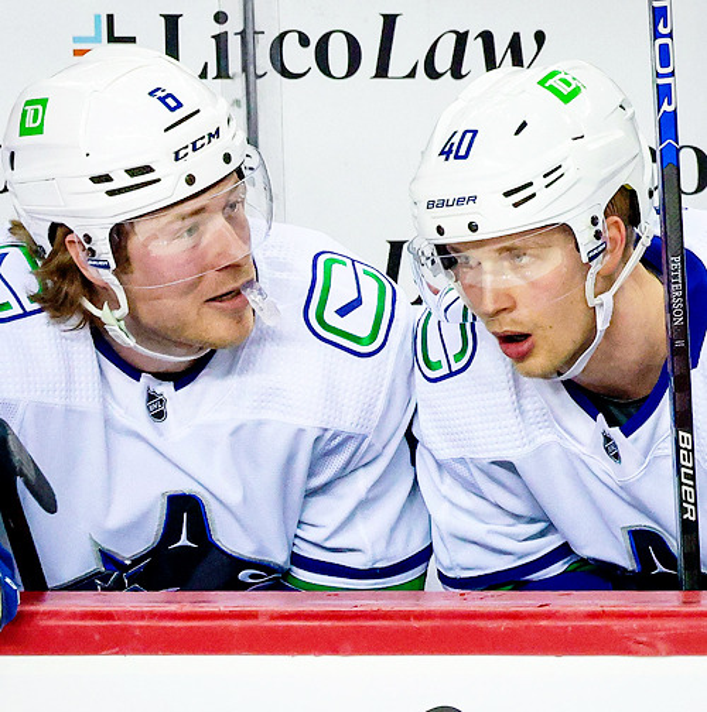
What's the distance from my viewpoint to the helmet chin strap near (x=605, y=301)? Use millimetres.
2075 mm
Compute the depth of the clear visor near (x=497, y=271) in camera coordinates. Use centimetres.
205.6 cm
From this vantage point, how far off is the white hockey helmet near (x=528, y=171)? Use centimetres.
199.4 cm
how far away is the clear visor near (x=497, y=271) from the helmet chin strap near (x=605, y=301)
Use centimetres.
12.3 cm
